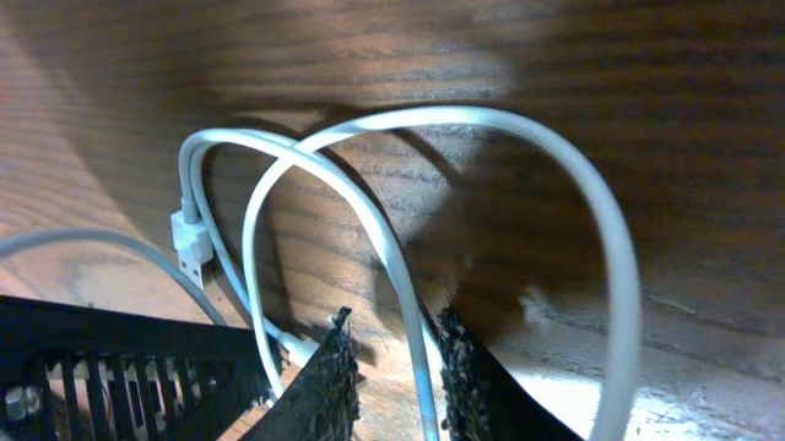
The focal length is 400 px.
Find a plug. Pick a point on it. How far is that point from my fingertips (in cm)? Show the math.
Where the fingertips would meet: at (388, 364), depth: about 9.5 cm
Plug: at (189, 233), depth: about 12.7 cm
Forward = object depth - fingertip depth = 12.7 - 9.5 = 3.2 cm
Right of the fingertips: about -6.3 cm
Down from the fingertips: about -3.0 cm
Straight-line distance = sqrt(forward^2 + right^2 + down^2) = sqrt(3.2^2 + (-6.3)^2 + (-3.0)^2) = 7.7 cm
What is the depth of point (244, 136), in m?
0.099
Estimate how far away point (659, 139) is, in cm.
5.9
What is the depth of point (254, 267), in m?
0.123
